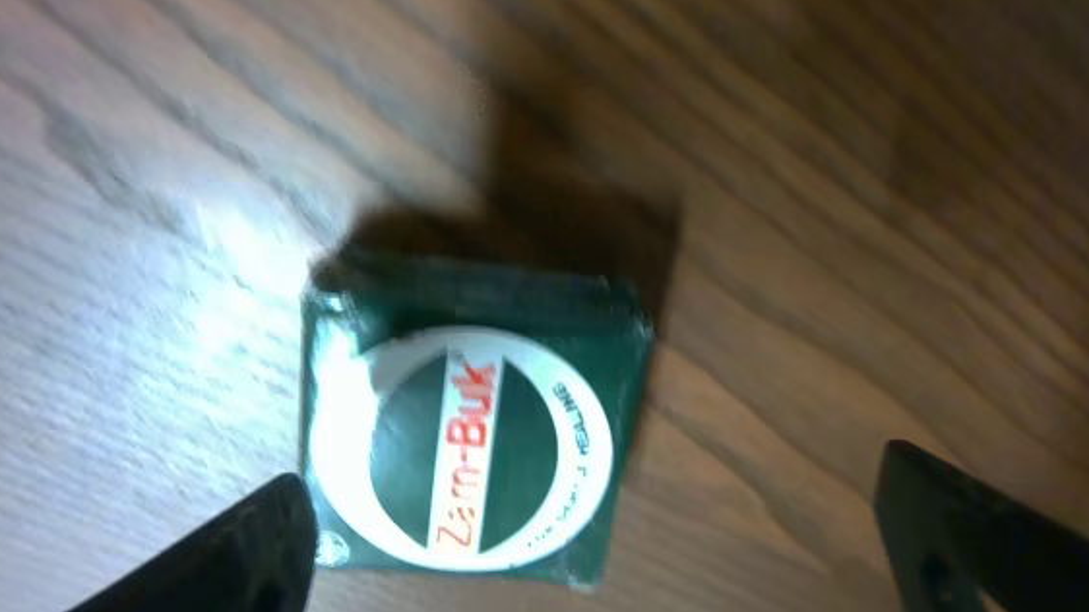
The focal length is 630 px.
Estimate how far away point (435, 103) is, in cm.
11.9
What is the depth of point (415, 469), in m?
0.111
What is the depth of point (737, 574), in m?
0.171
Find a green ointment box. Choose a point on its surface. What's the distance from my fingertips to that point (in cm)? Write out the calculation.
Where the fingertips would meet: pixel (572, 511), depth ≈ 9.5 cm
Green ointment box: pixel (477, 361), depth ≈ 10.6 cm
Forward = object depth − fingertip depth = 10.6 − 9.5 = 1.1 cm
Right of the fingertips ≈ -1.6 cm
Down from the fingertips ≈ -2.1 cm
Distance = √(forward² + right² + down²) = √(1.1² + (-1.6)² + (-2.1)²) = 2.9 cm
